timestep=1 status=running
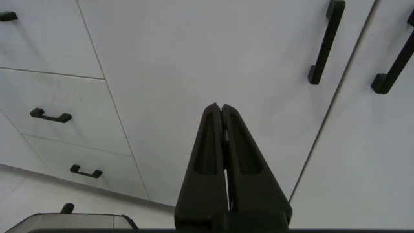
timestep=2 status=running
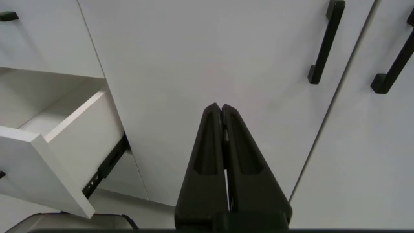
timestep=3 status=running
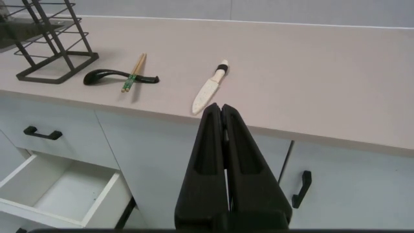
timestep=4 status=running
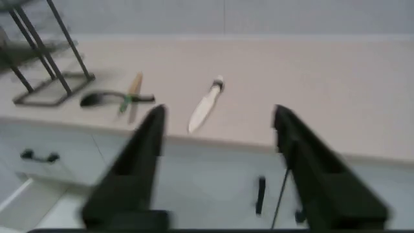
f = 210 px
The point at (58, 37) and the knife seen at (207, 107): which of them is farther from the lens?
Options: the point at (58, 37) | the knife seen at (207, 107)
the point at (58, 37)

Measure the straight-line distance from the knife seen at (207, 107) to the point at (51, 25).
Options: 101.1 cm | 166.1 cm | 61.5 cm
101.1 cm

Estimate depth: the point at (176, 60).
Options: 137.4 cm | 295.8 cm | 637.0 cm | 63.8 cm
63.8 cm

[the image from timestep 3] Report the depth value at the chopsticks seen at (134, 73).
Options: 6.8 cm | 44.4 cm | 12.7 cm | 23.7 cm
44.4 cm

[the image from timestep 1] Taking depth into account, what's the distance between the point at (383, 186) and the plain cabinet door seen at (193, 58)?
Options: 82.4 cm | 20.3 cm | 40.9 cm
40.9 cm

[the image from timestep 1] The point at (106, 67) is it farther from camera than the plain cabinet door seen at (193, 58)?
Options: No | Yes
Yes

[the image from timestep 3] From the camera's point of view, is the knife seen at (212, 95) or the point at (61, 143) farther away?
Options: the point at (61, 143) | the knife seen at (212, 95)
the point at (61, 143)

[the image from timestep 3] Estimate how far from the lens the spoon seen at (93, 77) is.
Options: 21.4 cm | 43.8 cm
43.8 cm

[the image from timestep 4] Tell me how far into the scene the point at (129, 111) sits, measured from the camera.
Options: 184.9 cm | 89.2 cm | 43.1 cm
43.1 cm

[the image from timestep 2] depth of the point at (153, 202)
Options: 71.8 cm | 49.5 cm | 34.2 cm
71.8 cm

